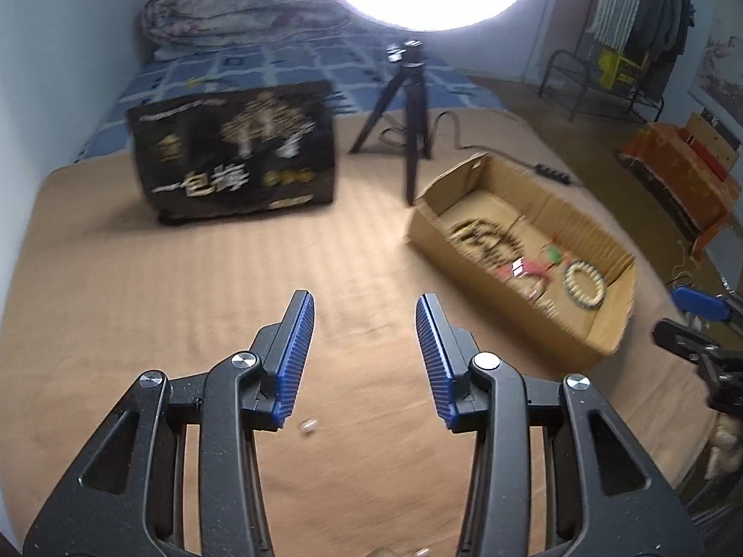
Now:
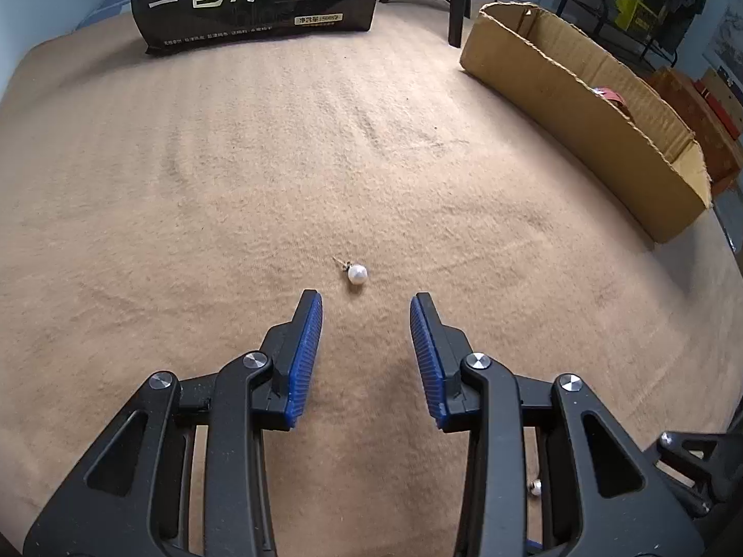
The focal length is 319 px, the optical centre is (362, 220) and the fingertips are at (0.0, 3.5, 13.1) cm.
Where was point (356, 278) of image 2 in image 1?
[305, 429]
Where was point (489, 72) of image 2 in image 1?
[426, 250]
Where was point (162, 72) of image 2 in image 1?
[172, 248]
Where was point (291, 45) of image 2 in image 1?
[270, 227]
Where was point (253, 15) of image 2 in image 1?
[239, 199]
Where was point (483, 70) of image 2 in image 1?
[424, 246]
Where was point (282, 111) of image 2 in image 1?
[262, 305]
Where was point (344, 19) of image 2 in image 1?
[312, 198]
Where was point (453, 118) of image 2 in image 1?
[388, 303]
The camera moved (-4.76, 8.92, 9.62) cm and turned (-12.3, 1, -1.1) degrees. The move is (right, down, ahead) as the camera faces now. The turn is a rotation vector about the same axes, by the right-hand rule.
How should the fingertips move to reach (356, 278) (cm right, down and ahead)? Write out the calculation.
Match in image 1: (305, 429)
Lens distortion: too large to triangulate
Depth ≈ 14.2 cm
Right of the camera = (x - centre x) × depth / focal length = (356 - 362) × 14.2 / 319 = -0.3 cm
Down from the camera = (y - centre y) × depth / focal length = (278 - 220) × 14.2 / 319 = 2.6 cm
Offset = (right, down, depth) - fingertips = (-0.3, 2.6, 14.2) - (0.0, 3.5, 13.1) = (-0.3, -0.9, 1.1) cm
If I closed now, would that point be between the fingertips? maybe
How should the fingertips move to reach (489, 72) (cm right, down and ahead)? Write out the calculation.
Match in image 1: (426, 250)
Lens distortion: too large to triangulate
Depth ≈ 23.8 cm
Right of the camera ≈ 11.0 cm
Down from the camera ≈ -12.8 cm
Offset = (right, down, depth) - fingertips = (11.0, -12.8, 23.8) - (0.0, 3.5, 13.1) = (11.0, -16.3, 10.7) cm
If I closed now, would that point be between the fingertips? no
